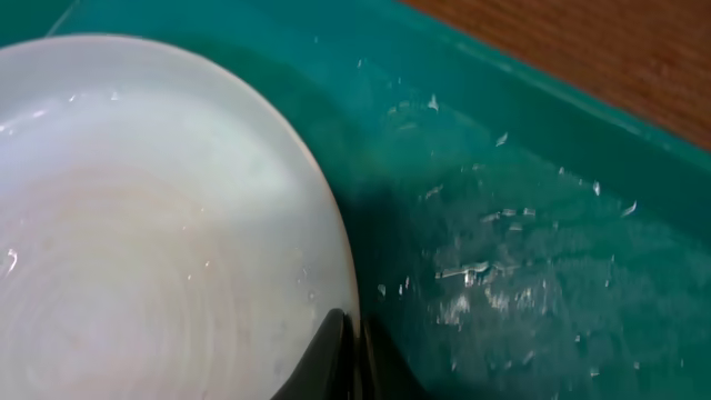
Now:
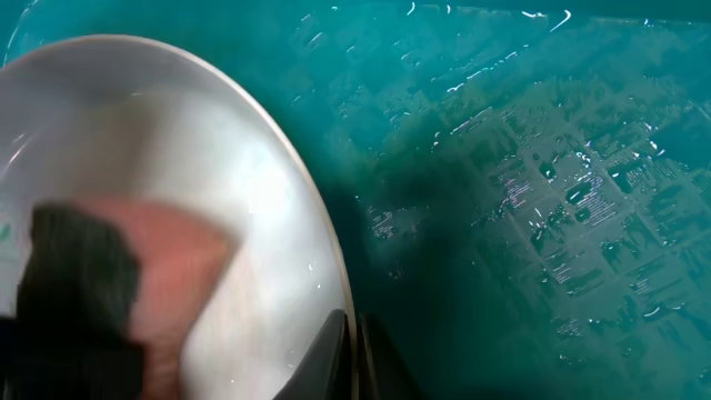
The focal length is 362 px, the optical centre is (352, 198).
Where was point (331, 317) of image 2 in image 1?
on the gripper
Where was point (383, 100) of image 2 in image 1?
[452, 213]
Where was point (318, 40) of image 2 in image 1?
[409, 128]
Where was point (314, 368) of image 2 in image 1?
on the gripper
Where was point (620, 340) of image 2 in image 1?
out of view
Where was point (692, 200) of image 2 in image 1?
out of view
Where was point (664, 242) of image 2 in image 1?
out of view
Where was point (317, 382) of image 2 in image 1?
on the gripper
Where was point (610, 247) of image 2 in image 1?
out of view
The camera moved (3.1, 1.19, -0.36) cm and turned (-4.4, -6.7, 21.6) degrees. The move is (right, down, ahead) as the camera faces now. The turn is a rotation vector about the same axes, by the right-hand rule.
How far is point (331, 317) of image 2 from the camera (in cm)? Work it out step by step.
Match in image 1: it moves with the camera, so can't triangulate
Estimated depth ~ 8.7 cm
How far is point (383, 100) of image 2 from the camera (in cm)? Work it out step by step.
Match in image 1: (452, 213)
Lens distortion: small
Without the rotation = (452, 213) rotated by (4.4, 6.7, -21.6) degrees = (492, 138)
Shift in x = 492 - 383 = 109 px
Pixels from centre = 492 - 352 = 140 px
Depth = (focal length * move right - pixels from centre * move ahead) / shift = (362 * 3.1 - 140 * (-0.36)) / 109 = (1122.2 - (-50.4)) / 109 = 1172.6 / 109 = 10.8 cm
